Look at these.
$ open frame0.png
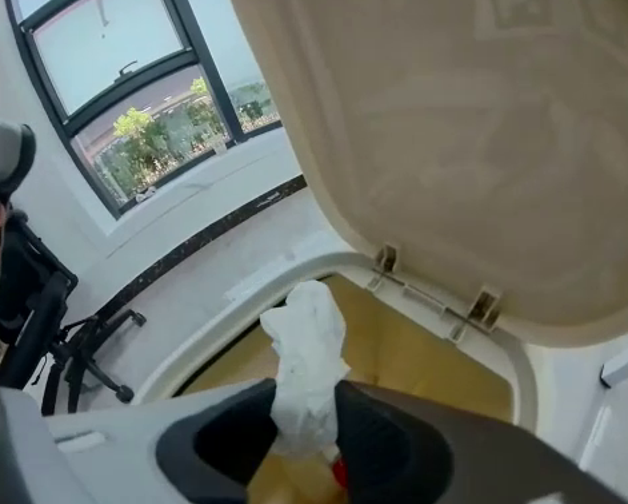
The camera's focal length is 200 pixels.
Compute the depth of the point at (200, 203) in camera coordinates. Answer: 102.5 centimetres
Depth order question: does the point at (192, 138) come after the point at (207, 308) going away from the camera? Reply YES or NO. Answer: YES
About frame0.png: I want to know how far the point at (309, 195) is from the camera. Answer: 125.4 centimetres
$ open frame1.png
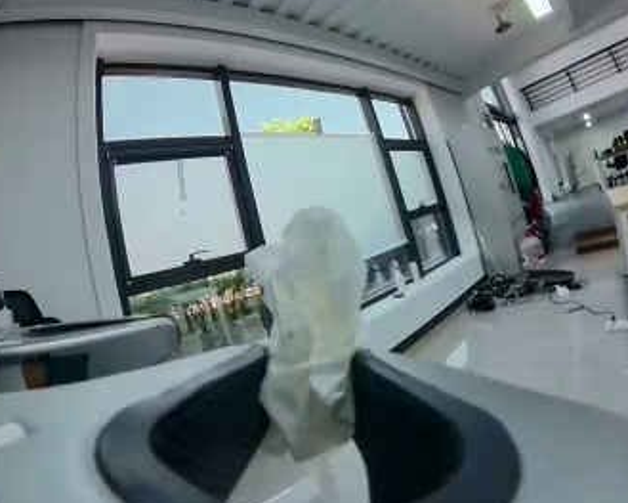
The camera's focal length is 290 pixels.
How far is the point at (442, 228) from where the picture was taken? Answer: 348.1 centimetres
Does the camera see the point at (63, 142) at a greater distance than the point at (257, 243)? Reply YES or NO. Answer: NO
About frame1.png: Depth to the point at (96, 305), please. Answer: 119.2 centimetres
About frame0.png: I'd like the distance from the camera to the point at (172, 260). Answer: 103.4 centimetres
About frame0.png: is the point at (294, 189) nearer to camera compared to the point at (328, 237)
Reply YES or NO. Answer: NO
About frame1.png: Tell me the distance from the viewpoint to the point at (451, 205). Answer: 339.1 centimetres
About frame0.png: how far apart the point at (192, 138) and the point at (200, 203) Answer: 50.7 centimetres
